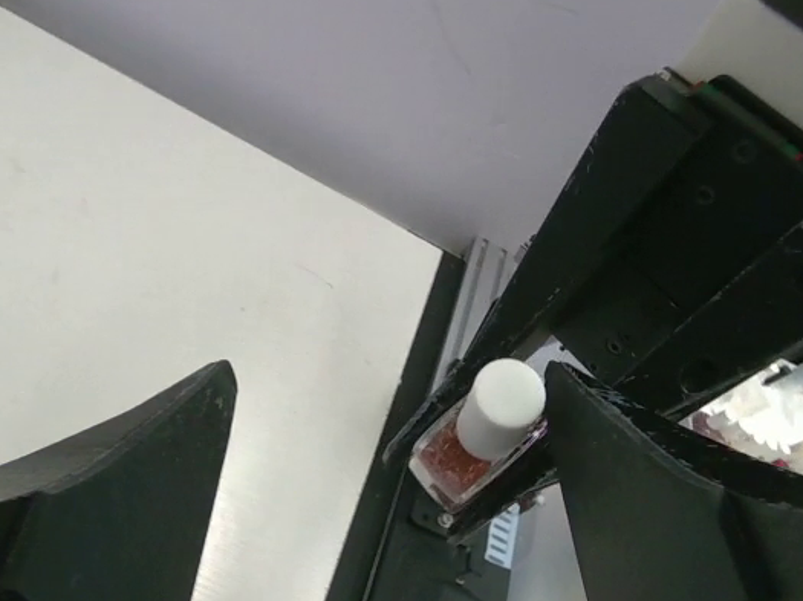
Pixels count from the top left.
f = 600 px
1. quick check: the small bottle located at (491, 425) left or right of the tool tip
right
